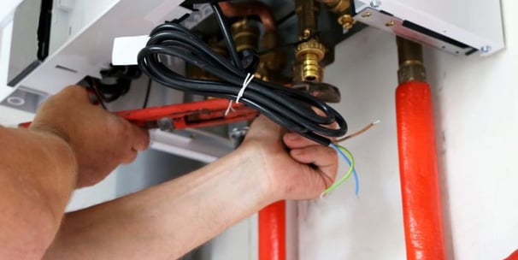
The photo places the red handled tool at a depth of 124.9 centimetres.
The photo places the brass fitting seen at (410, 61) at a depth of 118.1 centimetres.
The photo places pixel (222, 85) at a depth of 104.7 centimetres.
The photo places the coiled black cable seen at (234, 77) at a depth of 103.8 centimetres.
